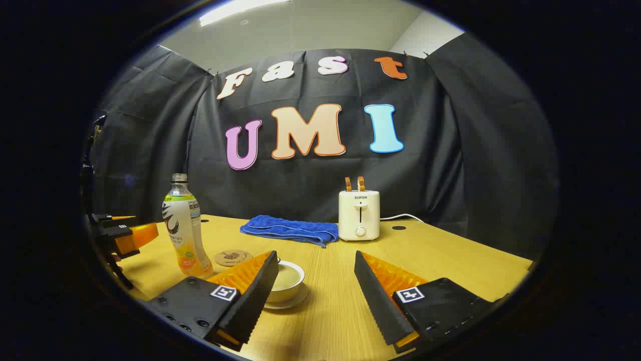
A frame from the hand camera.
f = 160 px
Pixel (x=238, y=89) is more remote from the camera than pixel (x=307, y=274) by 68.7 centimeters.
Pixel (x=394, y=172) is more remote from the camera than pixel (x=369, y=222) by 24.5 centimeters.
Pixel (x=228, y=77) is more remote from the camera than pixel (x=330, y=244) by 60.5 centimeters.
